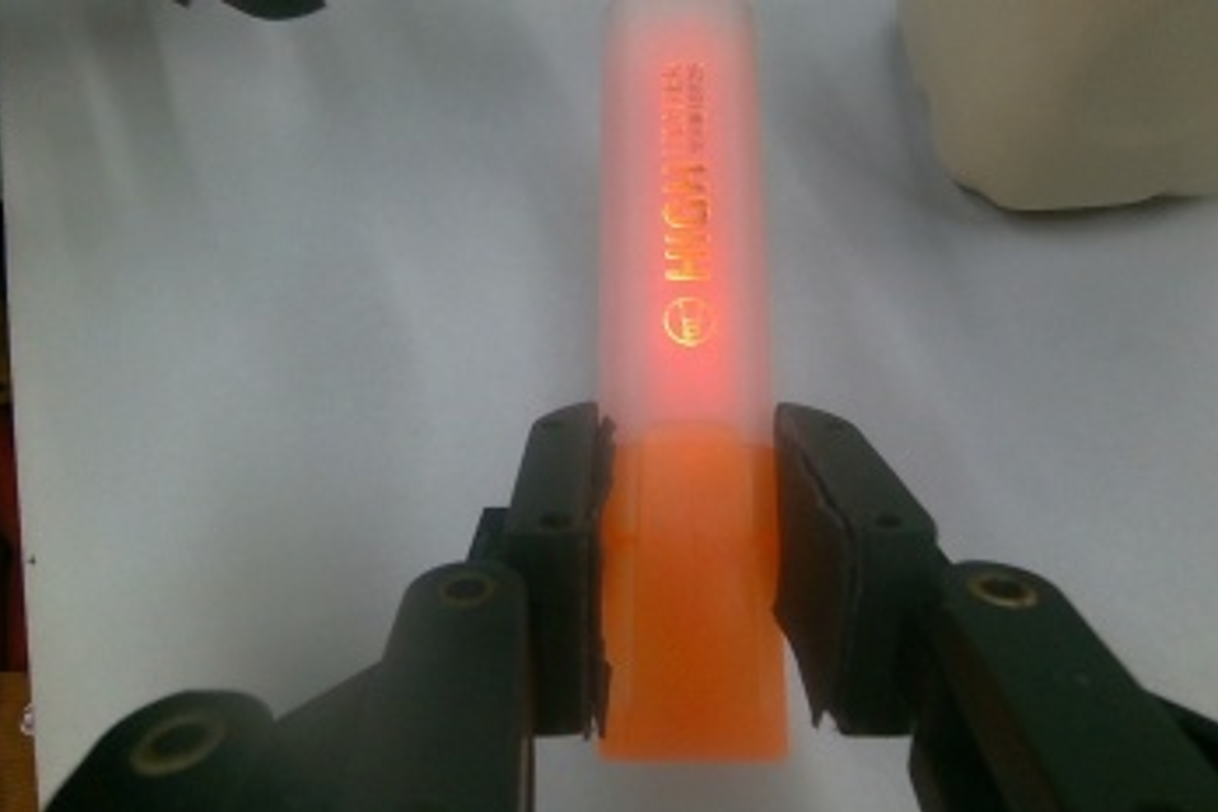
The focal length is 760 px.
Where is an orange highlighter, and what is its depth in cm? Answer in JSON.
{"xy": [694, 649], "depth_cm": 7.9}
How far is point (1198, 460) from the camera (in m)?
0.154
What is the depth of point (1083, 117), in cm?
14.0
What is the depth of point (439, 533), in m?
0.165
